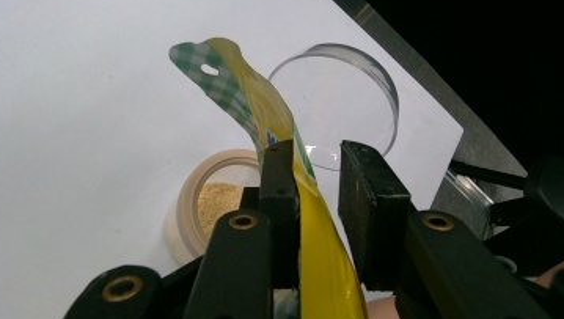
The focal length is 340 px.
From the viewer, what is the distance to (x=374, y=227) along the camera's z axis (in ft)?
0.26

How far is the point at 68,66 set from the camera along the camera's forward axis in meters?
0.29

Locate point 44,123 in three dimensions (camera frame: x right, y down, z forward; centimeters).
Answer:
(-18.5, -2.8, 26.6)

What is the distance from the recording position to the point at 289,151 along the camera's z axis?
0.366 feet

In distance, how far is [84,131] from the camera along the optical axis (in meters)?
0.28

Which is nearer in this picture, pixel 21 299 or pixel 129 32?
pixel 21 299

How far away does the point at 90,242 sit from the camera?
0.828 ft

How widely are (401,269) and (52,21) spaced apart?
0.34 metres

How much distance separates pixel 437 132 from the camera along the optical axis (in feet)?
1.47

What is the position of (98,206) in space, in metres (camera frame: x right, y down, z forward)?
(-0.142, 0.036, 0.263)

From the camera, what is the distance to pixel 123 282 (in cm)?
6.1

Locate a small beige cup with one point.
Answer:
[205, 205]

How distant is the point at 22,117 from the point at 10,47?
0.201ft

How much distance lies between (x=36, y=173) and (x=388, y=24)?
137.5 centimetres

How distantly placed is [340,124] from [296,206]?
135mm

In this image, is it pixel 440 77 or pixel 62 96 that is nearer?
pixel 62 96

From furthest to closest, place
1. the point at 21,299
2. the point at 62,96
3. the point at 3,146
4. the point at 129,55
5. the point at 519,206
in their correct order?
the point at 519,206, the point at 129,55, the point at 62,96, the point at 3,146, the point at 21,299

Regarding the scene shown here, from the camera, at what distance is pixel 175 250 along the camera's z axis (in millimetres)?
274
